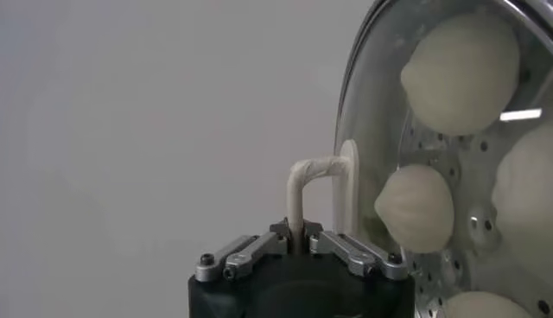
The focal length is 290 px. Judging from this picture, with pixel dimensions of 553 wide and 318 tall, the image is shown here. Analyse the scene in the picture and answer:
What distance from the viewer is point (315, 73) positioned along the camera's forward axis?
1.862ft

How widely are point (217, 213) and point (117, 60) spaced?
354mm

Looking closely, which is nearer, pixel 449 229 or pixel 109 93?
pixel 449 229

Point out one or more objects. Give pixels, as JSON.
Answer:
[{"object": "cream handle", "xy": [295, 193]}]

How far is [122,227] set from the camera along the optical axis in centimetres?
53.5

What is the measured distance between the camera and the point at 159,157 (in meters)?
0.546

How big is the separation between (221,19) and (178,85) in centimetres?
15.8

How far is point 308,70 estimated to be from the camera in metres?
0.567

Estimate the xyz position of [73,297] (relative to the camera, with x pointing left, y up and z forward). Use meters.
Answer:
(0.379, -0.255, 0.523)

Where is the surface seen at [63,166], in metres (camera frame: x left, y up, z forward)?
(0.408, -0.012, 0.535)

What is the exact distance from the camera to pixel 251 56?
0.564 metres

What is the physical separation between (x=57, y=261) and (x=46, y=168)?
17.6cm

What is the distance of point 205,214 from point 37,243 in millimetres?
315

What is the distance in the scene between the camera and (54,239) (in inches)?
20.78

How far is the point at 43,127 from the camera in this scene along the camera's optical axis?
537 mm

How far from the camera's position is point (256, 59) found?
564 mm

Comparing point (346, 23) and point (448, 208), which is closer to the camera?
point (448, 208)
